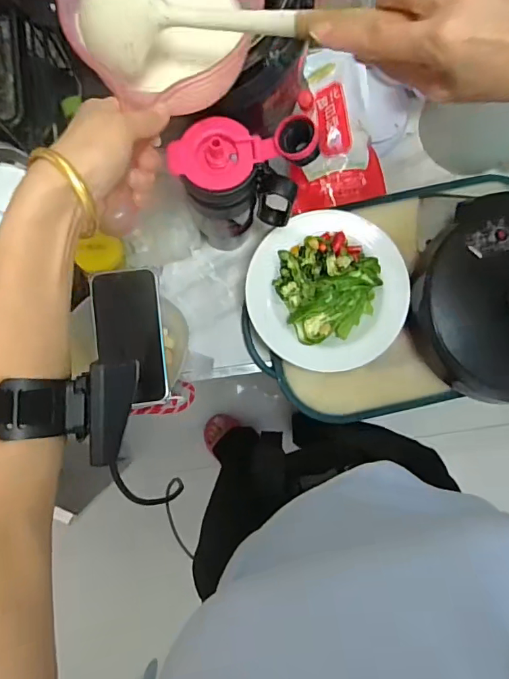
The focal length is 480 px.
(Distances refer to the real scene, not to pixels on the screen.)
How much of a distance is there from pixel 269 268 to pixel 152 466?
0.879 m

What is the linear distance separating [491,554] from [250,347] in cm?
48.3

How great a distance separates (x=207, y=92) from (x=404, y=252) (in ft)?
1.295

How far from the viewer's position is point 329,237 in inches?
25.48

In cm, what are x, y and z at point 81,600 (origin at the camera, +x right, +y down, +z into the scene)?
(-31.2, 47.0, 86.2)

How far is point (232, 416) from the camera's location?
1386 mm

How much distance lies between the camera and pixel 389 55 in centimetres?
29.5

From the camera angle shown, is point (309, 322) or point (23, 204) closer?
point (23, 204)

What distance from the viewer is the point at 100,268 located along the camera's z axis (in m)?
0.585

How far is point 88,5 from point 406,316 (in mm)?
487

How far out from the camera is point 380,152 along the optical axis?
0.703 meters

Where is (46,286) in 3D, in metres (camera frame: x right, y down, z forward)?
(-0.130, -0.033, 0.300)

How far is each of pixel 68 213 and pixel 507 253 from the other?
51.8 centimetres

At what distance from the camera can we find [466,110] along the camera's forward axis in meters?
0.706

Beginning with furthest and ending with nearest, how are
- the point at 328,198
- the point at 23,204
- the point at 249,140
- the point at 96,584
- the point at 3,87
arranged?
the point at 96,584 → the point at 328,198 → the point at 3,87 → the point at 249,140 → the point at 23,204

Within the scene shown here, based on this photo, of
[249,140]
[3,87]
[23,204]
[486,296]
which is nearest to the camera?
[23,204]

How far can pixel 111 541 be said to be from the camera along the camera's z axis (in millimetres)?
935

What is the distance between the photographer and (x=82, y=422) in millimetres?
307

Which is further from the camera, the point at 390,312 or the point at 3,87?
the point at 390,312

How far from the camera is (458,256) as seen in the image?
23.74 inches

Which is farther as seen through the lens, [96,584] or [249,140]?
[96,584]

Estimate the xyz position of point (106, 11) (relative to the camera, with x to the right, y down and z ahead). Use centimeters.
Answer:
(-11.5, -25.6, 37.3)

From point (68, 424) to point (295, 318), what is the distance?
395mm
